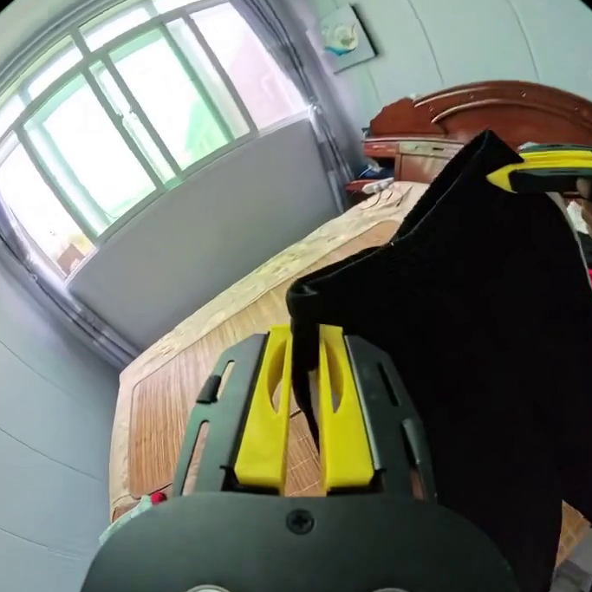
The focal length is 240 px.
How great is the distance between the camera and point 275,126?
200.6cm

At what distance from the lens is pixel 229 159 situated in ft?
6.27

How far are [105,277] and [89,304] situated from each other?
27.8cm

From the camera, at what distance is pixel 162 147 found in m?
1.69

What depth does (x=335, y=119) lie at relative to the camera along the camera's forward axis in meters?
2.08

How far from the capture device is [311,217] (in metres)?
2.44

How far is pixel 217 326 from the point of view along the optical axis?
1.27 m

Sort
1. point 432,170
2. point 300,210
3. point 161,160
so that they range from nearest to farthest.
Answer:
point 432,170 < point 161,160 < point 300,210

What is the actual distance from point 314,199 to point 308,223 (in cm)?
24.5

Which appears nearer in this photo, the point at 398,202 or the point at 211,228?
the point at 398,202

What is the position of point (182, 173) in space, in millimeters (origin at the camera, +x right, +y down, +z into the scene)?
(-951, -1060, 1843)

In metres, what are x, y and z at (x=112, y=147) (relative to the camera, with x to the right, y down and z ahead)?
(-1.493, -1.282, 1.501)

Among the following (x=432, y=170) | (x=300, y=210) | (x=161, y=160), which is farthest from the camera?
(x=300, y=210)

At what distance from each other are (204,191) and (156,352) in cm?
136.3

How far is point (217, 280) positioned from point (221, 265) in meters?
0.14

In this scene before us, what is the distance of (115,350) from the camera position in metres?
1.75

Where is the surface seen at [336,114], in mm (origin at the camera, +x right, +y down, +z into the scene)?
(385, -1803, 2068)

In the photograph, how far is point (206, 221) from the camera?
6.608ft

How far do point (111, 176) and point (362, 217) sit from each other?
202.4cm

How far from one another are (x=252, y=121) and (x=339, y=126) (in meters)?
0.84

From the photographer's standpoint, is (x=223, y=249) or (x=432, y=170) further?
(x=223, y=249)

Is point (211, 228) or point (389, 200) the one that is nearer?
point (389, 200)

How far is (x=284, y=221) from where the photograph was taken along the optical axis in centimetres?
233.3
